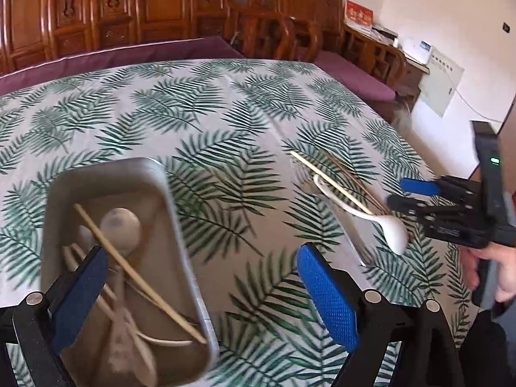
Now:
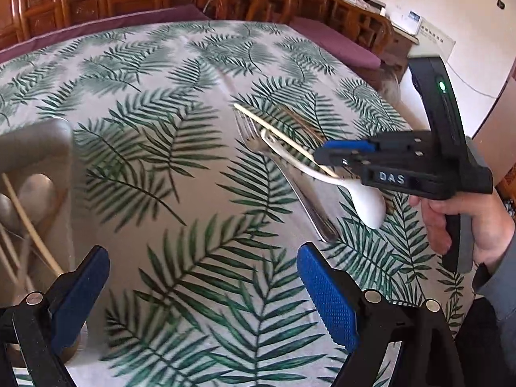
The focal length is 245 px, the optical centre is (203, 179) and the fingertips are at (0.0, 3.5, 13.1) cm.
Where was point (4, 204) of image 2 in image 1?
[87, 236]
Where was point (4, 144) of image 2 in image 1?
[85, 177]
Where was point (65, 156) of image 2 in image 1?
[151, 193]
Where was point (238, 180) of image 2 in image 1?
[298, 218]
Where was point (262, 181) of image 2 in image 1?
[316, 219]
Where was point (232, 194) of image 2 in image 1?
[295, 230]
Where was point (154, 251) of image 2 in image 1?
[240, 278]
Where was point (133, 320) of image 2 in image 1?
[227, 336]
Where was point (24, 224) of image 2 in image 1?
[113, 256]
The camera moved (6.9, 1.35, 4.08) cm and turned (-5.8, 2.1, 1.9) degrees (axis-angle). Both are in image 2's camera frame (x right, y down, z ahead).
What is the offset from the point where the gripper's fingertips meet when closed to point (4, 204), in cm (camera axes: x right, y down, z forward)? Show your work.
Same point in image 1: (87, 236)
Lens distortion: too large to triangulate
Estimated depth ≈ 16.5 cm
Right of the camera ≈ -17.9 cm
Down from the camera ≈ 2.3 cm
From the fingertips = (right, down, depth) - fingertips = (-17.9, 2.3, 16.5) - (0.0, 3.5, 13.1) = (-17.9, -1.2, 3.4) cm
Between the fingers? no
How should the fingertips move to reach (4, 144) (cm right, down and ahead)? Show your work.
Same point in image 1: (85, 177)
Lens distortion: too large to triangulate
Estimated depth ≈ 18.6 cm
Right of the camera ≈ -20.2 cm
Down from the camera ≈ -3.5 cm
From the fingertips = (right, down, depth) - fingertips = (-20.2, -3.5, 18.6) - (0.0, 3.5, 13.1) = (-20.2, -7.0, 5.5) cm
Between the fingers? no
